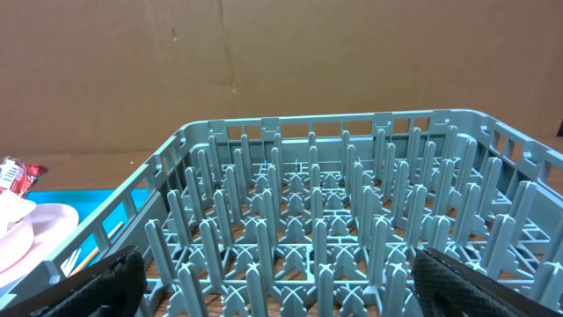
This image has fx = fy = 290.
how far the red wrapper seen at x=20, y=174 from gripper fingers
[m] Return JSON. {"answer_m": 0.441}
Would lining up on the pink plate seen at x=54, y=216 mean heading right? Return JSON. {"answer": false}
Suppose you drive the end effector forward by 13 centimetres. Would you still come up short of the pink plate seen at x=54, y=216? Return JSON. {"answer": true}
